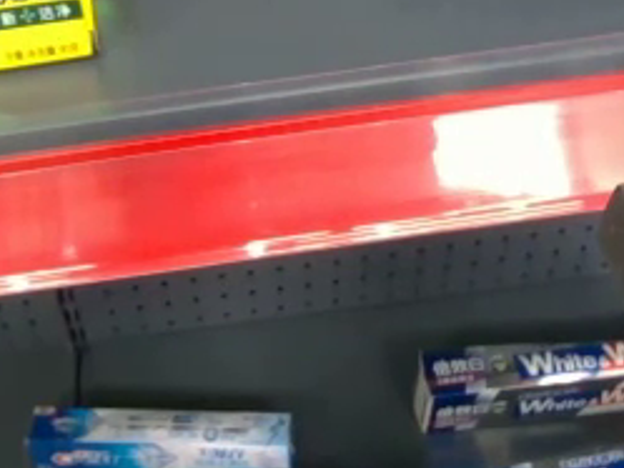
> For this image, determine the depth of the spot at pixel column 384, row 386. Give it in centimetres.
65.8 centimetres.
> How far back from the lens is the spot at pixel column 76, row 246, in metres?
0.242 metres.
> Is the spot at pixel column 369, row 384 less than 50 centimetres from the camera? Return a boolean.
False
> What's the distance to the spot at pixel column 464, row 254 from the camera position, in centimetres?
70.3 centimetres.
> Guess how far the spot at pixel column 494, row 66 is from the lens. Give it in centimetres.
26.2 centimetres.
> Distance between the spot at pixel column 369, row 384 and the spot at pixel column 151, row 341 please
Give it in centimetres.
18.3 centimetres.
